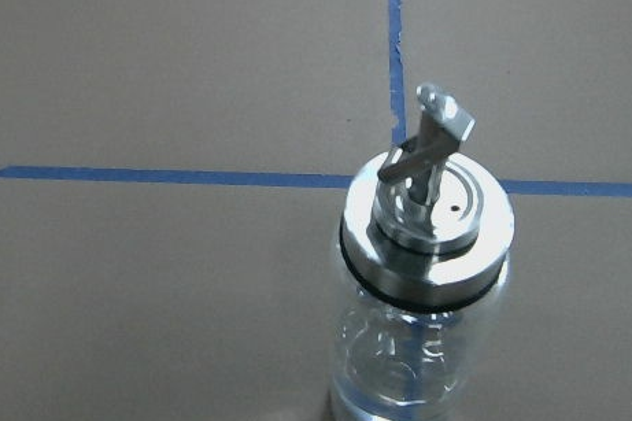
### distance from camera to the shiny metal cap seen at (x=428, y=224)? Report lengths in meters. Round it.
0.18 m

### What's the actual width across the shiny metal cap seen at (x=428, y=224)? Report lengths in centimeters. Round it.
5 cm

